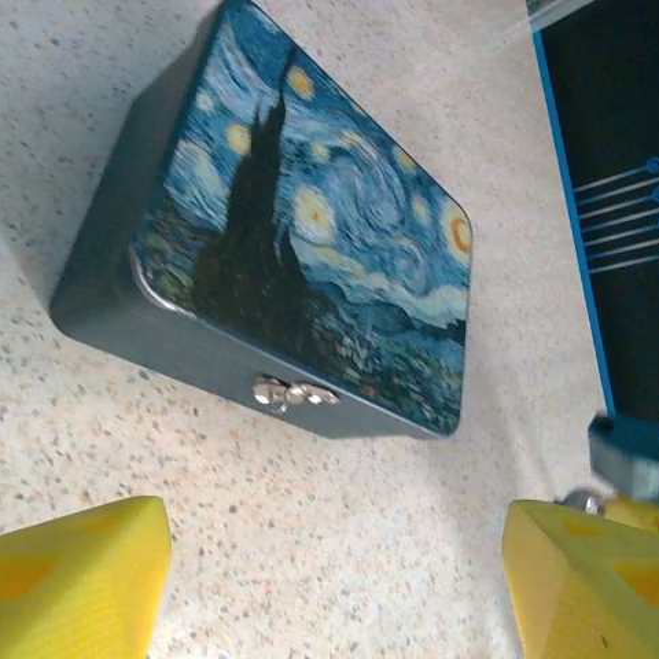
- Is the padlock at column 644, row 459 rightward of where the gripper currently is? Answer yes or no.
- Yes
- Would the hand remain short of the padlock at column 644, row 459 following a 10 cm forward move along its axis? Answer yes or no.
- No
